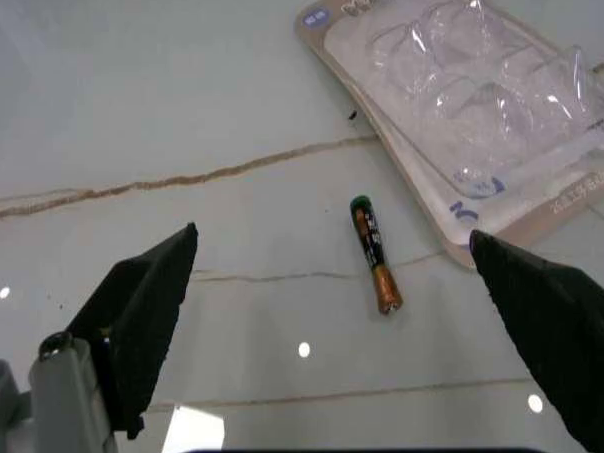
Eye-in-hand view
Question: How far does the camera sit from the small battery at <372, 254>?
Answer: 14.9 cm

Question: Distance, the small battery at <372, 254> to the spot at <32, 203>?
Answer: 20.5 cm

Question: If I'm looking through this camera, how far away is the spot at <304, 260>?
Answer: 15.8 cm

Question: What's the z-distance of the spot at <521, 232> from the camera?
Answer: 14.8 cm

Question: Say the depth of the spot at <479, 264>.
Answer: 11.5 cm

